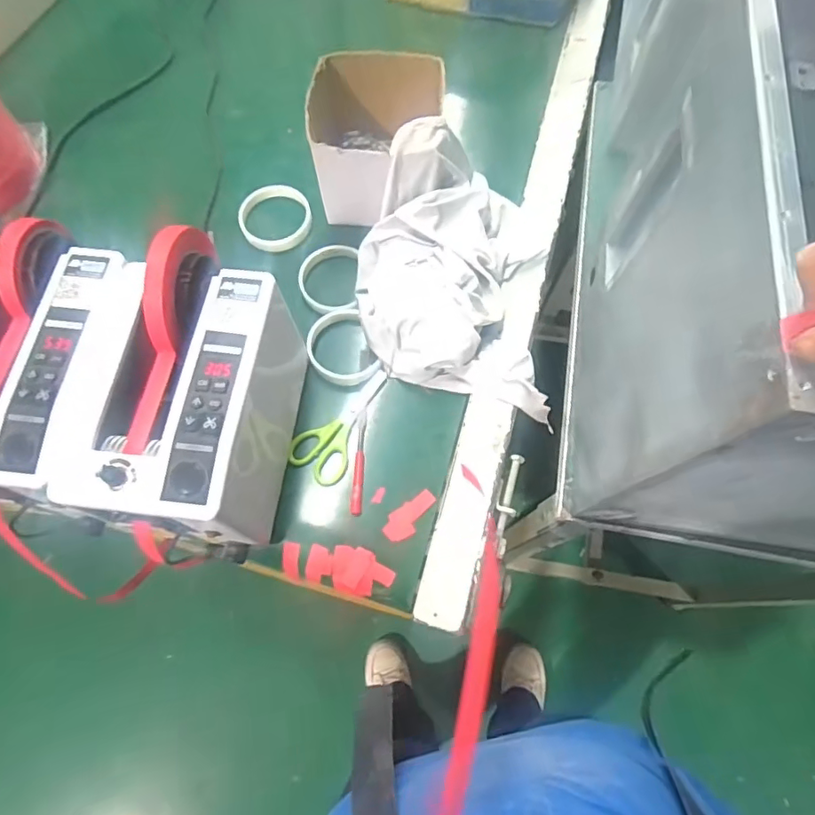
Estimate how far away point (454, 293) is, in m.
0.496
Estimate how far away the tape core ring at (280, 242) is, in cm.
64.5
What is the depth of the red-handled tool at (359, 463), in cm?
54.2
